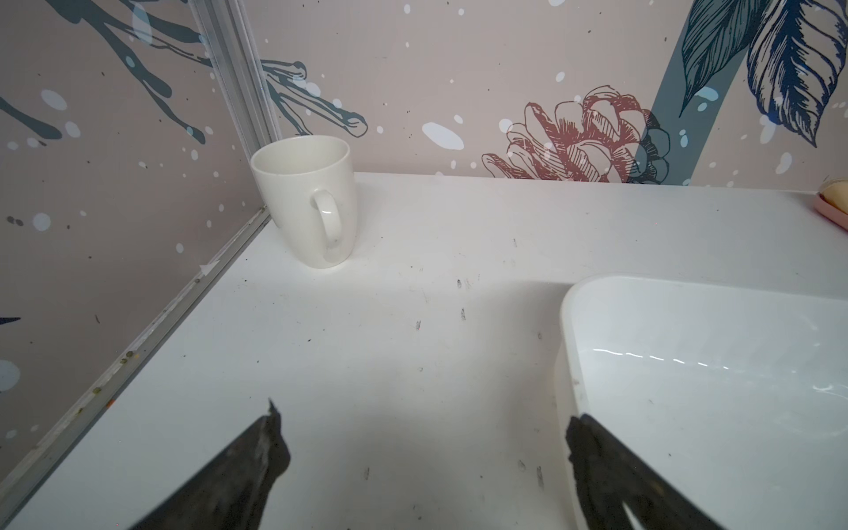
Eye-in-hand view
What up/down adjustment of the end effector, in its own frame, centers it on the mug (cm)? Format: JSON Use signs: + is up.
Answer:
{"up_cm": 0.3}
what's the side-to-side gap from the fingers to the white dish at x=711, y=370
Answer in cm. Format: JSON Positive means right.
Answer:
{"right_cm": 20.5}
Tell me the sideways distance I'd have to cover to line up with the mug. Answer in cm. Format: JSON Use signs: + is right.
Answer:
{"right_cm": -9.5}
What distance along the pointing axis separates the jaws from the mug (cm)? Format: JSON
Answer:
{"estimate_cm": 17.4}
